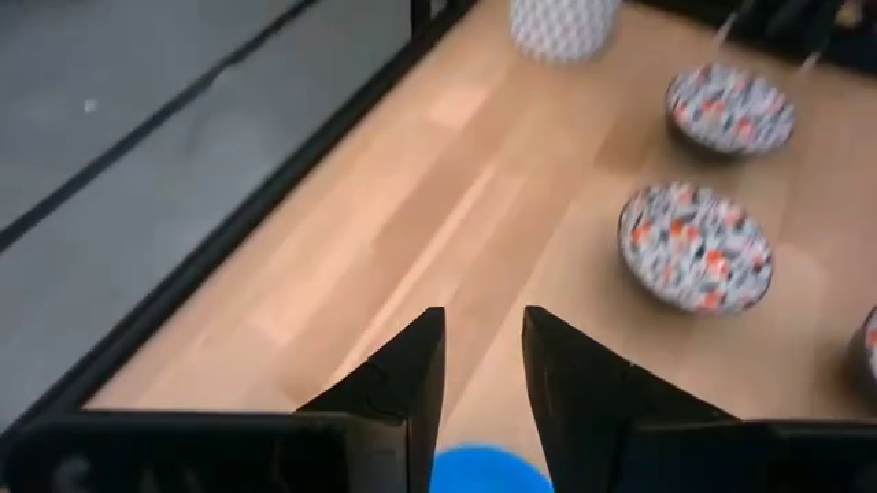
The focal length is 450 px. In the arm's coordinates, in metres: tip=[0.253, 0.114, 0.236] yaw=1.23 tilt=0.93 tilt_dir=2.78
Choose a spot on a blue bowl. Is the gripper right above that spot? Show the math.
Blue bowl: pixel (487, 473)
Where the gripper would land: (447, 464)
Offset right in the image ≈ 0.026 m
Offset up in the image ≈ -0.006 m
Image right, in the arm's axes = (cos(yaw), sin(yaw)) = (cos(1.23), sin(1.23)) = (0.334, 0.942)
Image up, in the arm's axes = (-sin(yaw), cos(yaw)) = (-0.942, 0.334)
Move = offset right × image right + offset up × image up = 0.026 × (0.334, 0.942) + (-0.006) × (-0.942, 0.334) = (0.014, 0.022) m
Goal = tip + move = (0.253, 0.114) + (0.014, 0.022) = (0.267, 0.136) m
Length of the move = √(0.014² + 0.022²) = 0.026 m
Lined up (within 0.02 m)? 0.026 ≥ 0.02, so no
